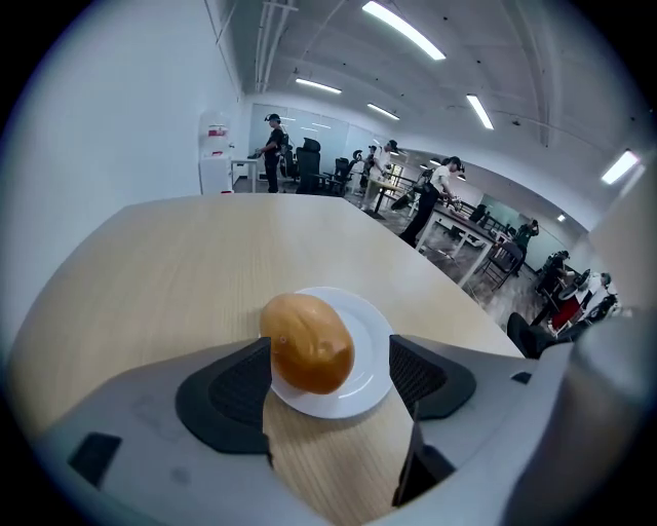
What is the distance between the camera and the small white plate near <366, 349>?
16.2 cm
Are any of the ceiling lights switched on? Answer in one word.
Yes
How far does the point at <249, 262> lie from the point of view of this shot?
24.2 cm
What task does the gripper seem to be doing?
Picking up or placing a bread roll
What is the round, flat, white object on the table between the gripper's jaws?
A plate
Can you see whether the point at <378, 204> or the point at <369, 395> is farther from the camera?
the point at <378, 204>
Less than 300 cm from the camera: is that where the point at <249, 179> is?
no
